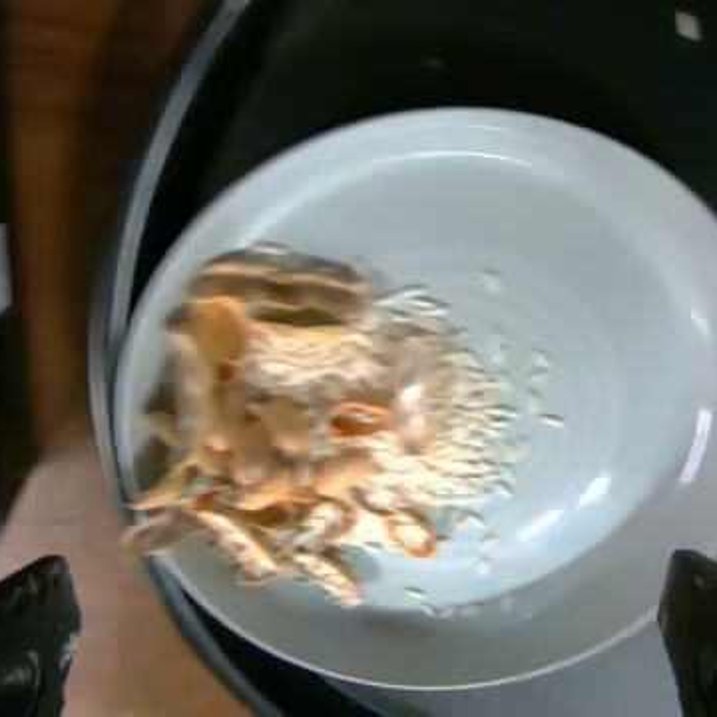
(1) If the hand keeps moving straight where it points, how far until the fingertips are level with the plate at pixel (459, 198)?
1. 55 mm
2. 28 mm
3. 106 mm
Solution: 3
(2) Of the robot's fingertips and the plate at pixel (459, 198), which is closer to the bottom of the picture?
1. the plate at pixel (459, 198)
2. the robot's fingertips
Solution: 2
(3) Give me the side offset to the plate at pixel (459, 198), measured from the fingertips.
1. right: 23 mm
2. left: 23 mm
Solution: 1
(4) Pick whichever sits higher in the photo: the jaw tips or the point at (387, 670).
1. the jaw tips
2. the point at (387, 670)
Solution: 1
